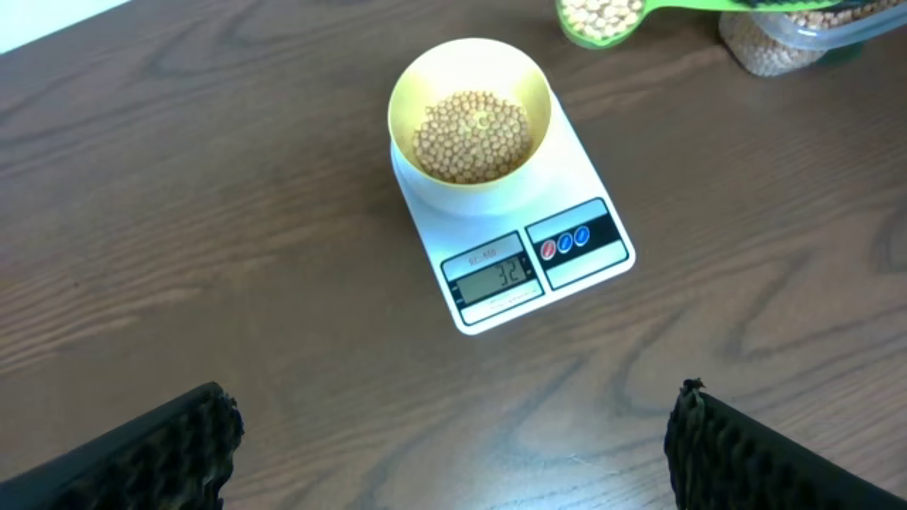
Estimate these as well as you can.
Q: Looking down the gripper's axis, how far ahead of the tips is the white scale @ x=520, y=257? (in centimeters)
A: 25
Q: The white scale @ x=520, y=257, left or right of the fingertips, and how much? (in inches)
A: right by 2
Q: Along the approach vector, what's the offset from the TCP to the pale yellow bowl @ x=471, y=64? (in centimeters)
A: 31
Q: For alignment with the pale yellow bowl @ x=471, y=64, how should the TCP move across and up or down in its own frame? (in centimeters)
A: right by 1 and up by 5
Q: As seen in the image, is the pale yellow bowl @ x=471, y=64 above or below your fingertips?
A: above
